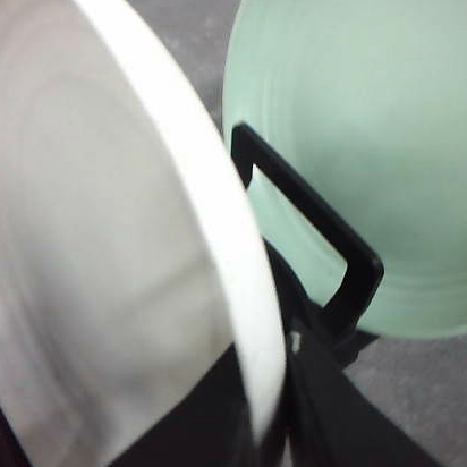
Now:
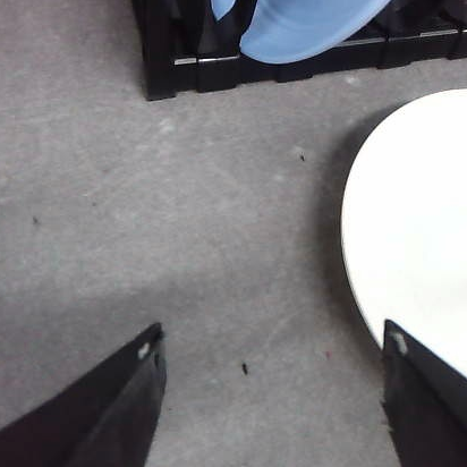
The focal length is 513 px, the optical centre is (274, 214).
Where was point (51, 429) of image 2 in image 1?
on the gripper
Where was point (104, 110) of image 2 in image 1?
out of view
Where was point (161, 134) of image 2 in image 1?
out of view
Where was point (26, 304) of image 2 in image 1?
out of view
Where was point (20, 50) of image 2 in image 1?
out of view
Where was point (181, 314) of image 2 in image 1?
out of view
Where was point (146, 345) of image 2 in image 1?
on the gripper
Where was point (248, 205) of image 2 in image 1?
out of view
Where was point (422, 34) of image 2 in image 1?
out of view
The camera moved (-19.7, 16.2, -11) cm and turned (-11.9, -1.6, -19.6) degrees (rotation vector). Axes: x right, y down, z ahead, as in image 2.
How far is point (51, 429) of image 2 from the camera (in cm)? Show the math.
Same point in image 1: it moves with the camera, so can't triangulate
Estimated depth ≈ 8.0 cm
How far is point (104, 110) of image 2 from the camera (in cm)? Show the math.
Same point in image 1: out of view, so can't triangulate
Estimated depth ≈ 28.9 cm
